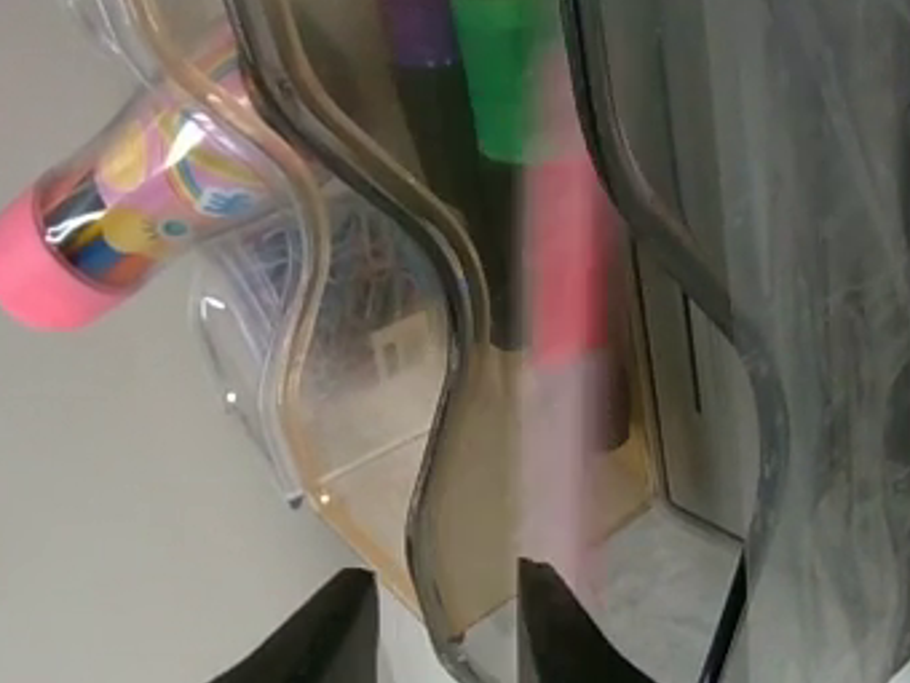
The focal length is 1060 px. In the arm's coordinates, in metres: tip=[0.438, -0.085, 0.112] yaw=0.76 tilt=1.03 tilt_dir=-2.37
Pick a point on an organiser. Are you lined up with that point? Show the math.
Organiser: pixel (828, 330)
Going straight down, the gripper lands at: (879, 358)
Gap right in the image ≈ 0.006 m, after correcting for the viewing angle (in raw pixels, the point is left of the landing spot)
Gap up in the image ≈ 0.024 m
Image right, in the arm's axes = (cos(yaw), sin(yaw)) = (cos(0.76), sin(0.76)) = (0.725, 0.689)
Image up, in the arm's axes = (-sin(yaw), cos(yaw)) = (-0.689, 0.725)
Move = gap right * image right + gap up * image up = 0.006 * (0.725, 0.689) + 0.024 * (-0.689, 0.725) = (-0.012, 0.022) m
Goal = tip + move = (0.438, -0.085) + (-0.012, 0.022) = (0.426, -0.063) m
Length of the move = sqrt((-0.012)^2 + 0.022^2) = 0.025 m
Lined up (within 0.02 m)? 0.025 >= 0.02, so no
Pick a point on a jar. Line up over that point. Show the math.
Jar: pixel (132, 212)
Going straight down, the gripper lands at: (879, 358)
Gap right in the image ≈ -0.172 m
Gap up in the image ≈ -0.049 m, after correcting for the viewing angle (in raw pixels, the point is above the landing spot)
Image right, in the arm's axes = (cos(yaw), sin(yaw)) = (cos(0.76), sin(0.76)) = (0.725, 0.689)
Image up, in the arm's axes = (-sin(yaw), cos(yaw)) = (-0.689, 0.725)
Move = gap right * image right + gap up * image up = -0.172 * (0.725, 0.689) + (-0.049) * (-0.689, 0.725) = (-0.091, -0.154) m
Goal = tip + move = (0.438, -0.085) + (-0.091, -0.154) = (0.347, -0.239) m
Length of the move = sqrt((-0.091)^2 + (-0.154)^2) = 0.179 m
Lined up before the move (within 0.02 m)? 0.179 >= 0.02, so no
